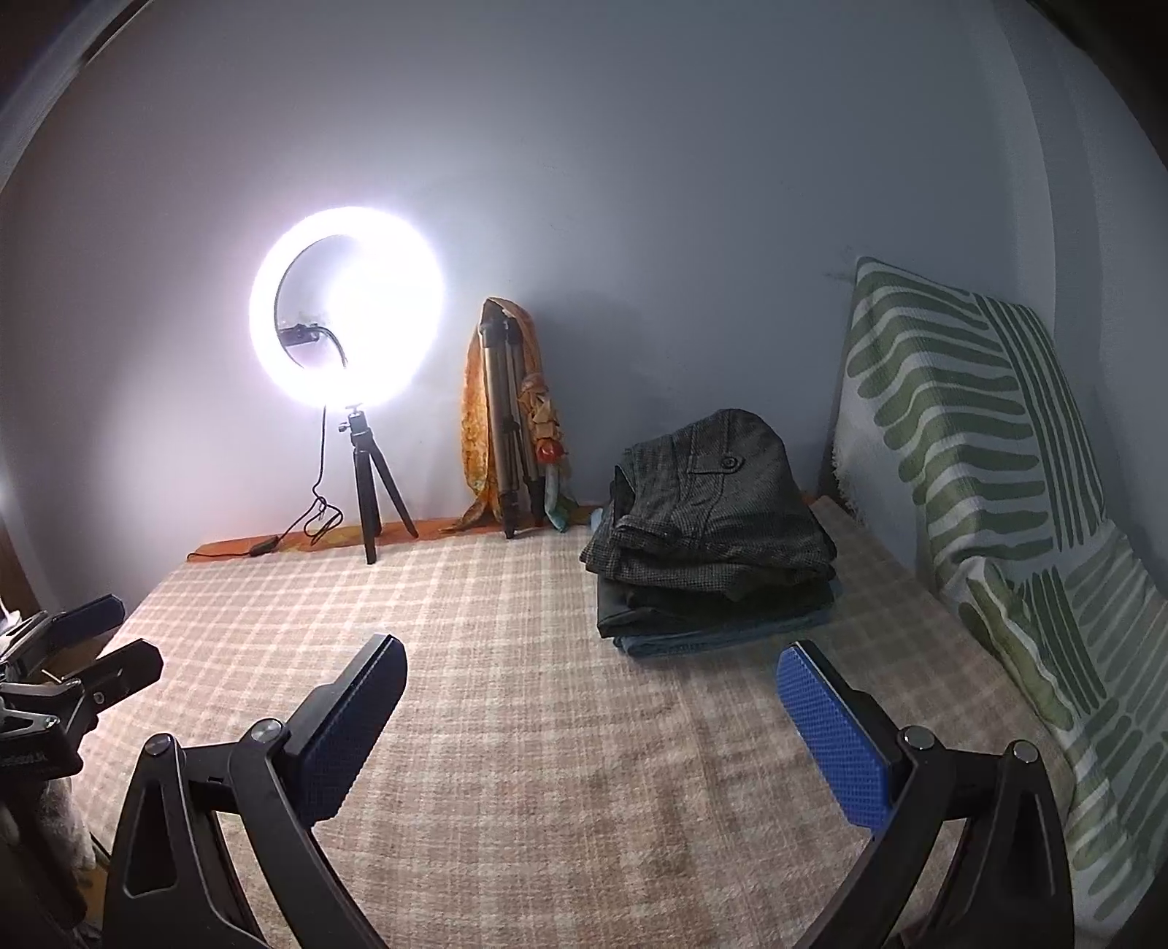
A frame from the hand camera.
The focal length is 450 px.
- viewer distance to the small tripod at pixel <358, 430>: 53 cm.
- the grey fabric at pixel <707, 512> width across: 22 cm.
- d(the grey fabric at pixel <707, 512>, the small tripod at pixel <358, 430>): 44 cm.
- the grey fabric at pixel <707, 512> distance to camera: 41 cm.
